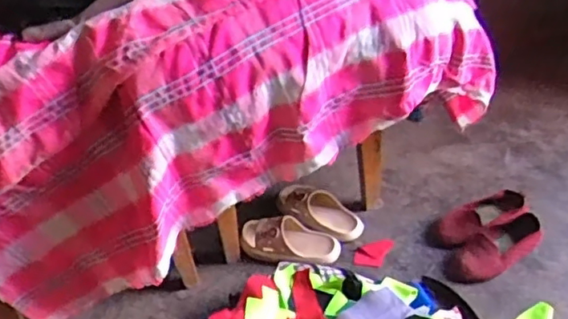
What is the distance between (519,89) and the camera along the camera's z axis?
1737 mm

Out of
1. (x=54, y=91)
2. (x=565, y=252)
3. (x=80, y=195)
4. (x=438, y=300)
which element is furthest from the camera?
(x=565, y=252)

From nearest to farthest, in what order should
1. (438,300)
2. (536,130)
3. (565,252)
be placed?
(438,300) < (565,252) < (536,130)

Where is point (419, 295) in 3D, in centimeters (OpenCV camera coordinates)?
(24.9, 24.9, 109.0)

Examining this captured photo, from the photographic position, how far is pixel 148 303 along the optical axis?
122.1 cm

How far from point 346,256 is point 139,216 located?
1.564 ft

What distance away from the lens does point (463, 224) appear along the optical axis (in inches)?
50.76

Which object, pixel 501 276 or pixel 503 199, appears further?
pixel 503 199

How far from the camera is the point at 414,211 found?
1366mm

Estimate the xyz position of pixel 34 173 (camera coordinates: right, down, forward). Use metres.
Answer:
(-0.397, 0.022, 0.945)

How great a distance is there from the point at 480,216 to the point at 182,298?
66.3 centimetres

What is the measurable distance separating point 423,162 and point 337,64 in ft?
2.017

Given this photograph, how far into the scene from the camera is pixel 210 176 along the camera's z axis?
989 millimetres

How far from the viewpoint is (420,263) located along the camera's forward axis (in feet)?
4.108

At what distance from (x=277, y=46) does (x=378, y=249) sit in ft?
1.849

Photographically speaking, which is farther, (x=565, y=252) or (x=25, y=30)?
(x=565, y=252)

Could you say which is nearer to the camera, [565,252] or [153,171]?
[153,171]

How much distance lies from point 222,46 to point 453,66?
434 mm

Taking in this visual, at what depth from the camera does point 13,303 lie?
1.075 m

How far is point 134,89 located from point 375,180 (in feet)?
2.297

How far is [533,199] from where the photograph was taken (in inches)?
52.56

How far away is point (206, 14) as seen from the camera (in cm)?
89.4

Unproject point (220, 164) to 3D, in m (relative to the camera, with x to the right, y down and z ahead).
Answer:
(-0.105, 0.009, 0.977)
